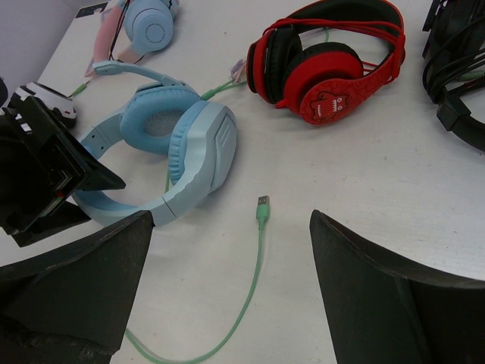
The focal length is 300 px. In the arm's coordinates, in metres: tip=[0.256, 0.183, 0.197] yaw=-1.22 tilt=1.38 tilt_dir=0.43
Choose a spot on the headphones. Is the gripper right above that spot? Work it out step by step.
Headphones: pixel (183, 145)
Where the gripper would land: (308, 280)
Offset right in the picture ≈ -0.101 m
Offset up in the picture ≈ 0.129 m
Picture right, in the arm's axes = (cos(yaw), sin(yaw)) = (cos(-1.22), sin(-1.22)) = (0.344, -0.939)
Picture up, in the arm's axes = (-sin(yaw), cos(yaw)) = (0.939, 0.344)
Move = offset right · picture right + offset up · picture up = -0.101 · (0.344, -0.939) + 0.129 · (0.939, 0.344) = (0.086, 0.139) m
Target = tip + move = (0.256, 0.183) + (0.086, 0.139) = (0.342, 0.322) m
Length of the move = √(0.086² + 0.139²) = 0.163 m
Lined up (within 0.02 m)? 0.163 ≥ 0.02, so no
